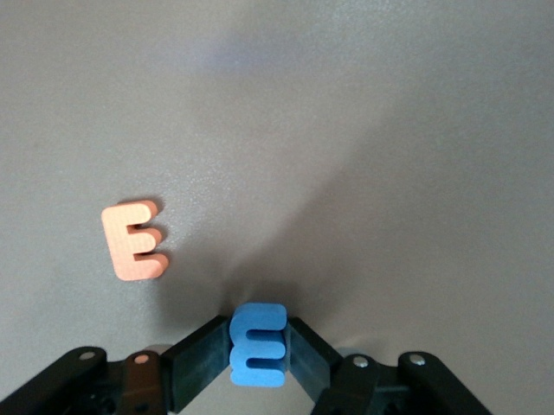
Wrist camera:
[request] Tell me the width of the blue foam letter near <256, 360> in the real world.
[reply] 2.1 cm.
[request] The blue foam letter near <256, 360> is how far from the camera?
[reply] 14.6 cm.
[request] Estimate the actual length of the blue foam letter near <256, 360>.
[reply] 3.6 cm.
